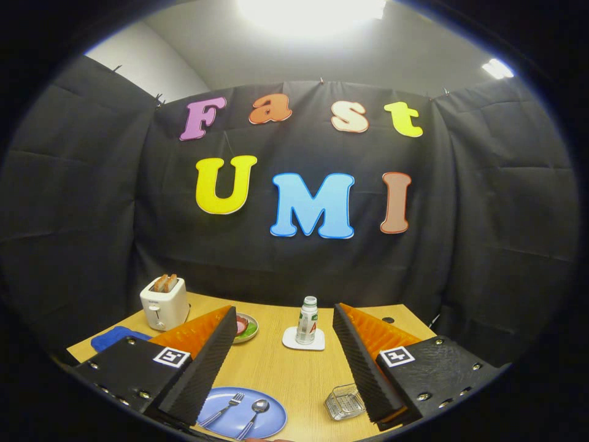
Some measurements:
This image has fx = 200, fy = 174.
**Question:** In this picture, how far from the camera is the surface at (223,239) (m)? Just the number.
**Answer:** 0.79

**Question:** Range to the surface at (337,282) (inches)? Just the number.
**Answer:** 30

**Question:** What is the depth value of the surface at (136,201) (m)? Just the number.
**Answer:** 0.82

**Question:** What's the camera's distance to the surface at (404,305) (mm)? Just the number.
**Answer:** 717

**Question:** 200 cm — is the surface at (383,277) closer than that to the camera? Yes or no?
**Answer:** yes

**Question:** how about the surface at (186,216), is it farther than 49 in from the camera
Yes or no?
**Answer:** no

